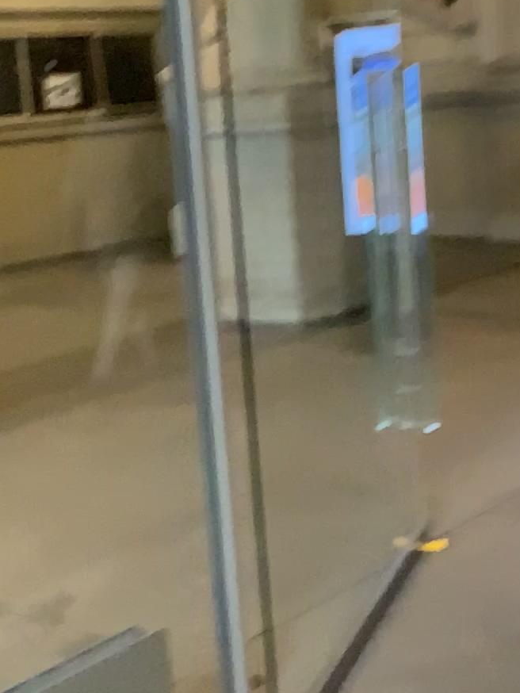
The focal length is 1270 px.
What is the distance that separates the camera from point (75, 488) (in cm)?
485

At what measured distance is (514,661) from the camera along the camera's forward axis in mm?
3323

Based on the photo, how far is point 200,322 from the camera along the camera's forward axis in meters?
2.88

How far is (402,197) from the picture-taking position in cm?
397

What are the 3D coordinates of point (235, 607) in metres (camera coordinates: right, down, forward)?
(-0.06, 0.67, 3.29)

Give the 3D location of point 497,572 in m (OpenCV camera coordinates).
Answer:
(0.71, 0.67, 3.89)

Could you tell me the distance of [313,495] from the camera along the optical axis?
4.68m

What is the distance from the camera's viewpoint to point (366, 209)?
398 cm

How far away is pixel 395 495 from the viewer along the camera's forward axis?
4.63 m

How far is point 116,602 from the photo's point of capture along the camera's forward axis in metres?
3.85

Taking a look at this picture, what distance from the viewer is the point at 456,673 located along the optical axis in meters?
3.28
